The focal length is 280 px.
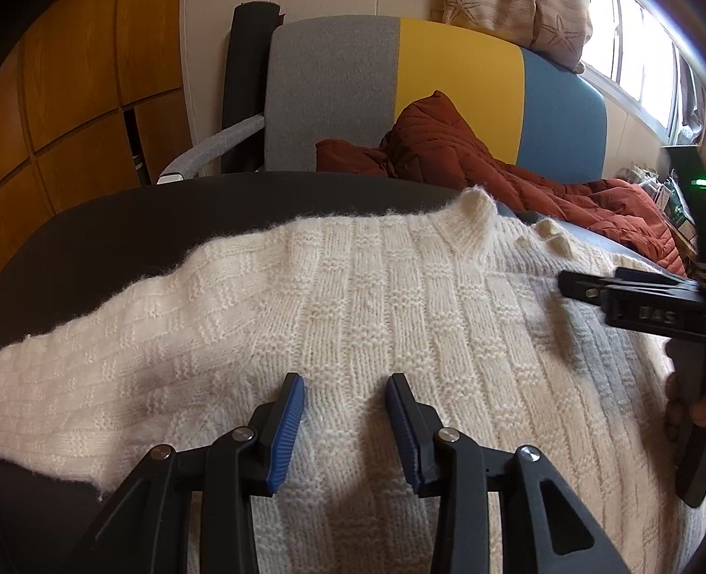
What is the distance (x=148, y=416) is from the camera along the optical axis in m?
0.097

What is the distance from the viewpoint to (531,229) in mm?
206

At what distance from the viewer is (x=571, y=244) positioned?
0.191m

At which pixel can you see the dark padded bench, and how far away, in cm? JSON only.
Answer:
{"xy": [137, 217], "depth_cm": 24.6}

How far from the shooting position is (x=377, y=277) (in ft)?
0.503

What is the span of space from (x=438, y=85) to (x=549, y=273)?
2.264 feet

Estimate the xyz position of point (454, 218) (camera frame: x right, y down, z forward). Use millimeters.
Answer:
(73, -50, 187)

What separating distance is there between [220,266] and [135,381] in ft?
0.272

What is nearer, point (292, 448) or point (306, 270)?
point (292, 448)

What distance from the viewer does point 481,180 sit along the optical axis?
426 millimetres

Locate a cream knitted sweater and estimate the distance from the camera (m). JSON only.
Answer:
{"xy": [350, 308], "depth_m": 0.139}

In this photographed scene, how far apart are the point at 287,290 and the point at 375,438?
8.7 centimetres

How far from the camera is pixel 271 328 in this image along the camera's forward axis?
0.428 ft

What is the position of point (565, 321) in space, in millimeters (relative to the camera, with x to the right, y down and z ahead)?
(131, 19, 135)

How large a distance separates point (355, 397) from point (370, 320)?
0.130 feet

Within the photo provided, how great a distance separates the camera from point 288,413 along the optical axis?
0.294ft

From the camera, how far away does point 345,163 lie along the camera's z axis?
0.553 metres

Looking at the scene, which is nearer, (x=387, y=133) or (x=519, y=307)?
(x=519, y=307)

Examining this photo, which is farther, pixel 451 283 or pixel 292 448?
pixel 451 283
